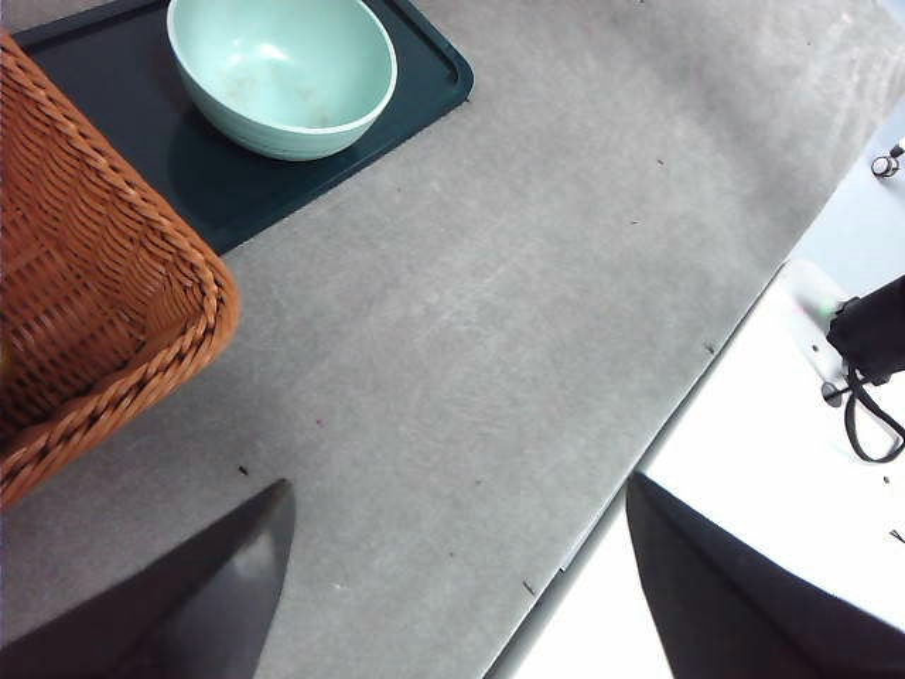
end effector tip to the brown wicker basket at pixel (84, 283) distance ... 10 inches
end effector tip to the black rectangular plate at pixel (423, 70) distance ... 16 inches
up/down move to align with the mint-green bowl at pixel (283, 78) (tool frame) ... up: 3 inches
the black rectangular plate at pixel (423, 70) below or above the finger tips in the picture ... above
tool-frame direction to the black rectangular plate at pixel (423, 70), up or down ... up
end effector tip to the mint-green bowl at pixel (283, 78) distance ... 14 inches
